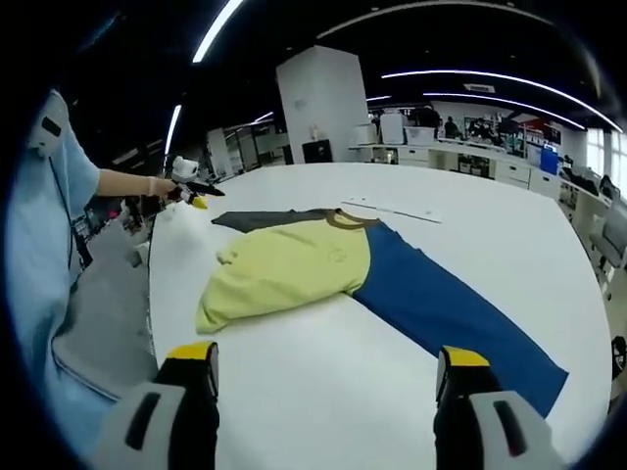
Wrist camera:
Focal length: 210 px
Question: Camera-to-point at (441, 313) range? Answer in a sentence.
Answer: The depth is 21.2 centimetres.

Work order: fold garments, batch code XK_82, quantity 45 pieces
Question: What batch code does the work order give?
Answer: The batch code on the work order is XK_82.

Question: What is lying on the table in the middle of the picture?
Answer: It is a long-sleeved shirt.

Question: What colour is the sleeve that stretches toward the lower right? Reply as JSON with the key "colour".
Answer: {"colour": "blue"}

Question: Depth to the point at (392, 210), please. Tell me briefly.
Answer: 49.1 centimetres, roughly.

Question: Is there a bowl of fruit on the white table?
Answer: No, there isn't.

